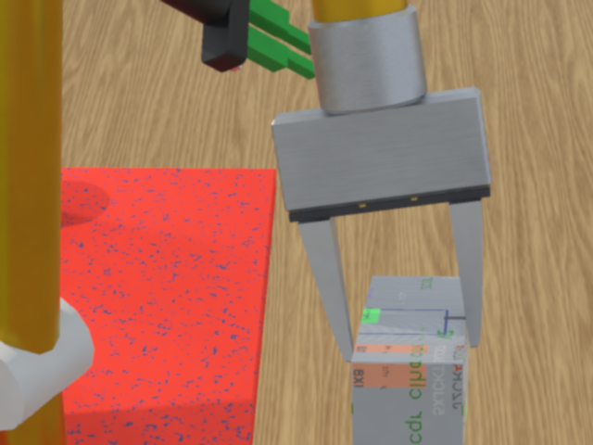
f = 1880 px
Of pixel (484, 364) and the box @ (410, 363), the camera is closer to the box @ (410, 363).
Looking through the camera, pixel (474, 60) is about 4.45 m away.
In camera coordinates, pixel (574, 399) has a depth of 3.29 m.
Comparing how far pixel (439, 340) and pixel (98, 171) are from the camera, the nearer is pixel (439, 340).
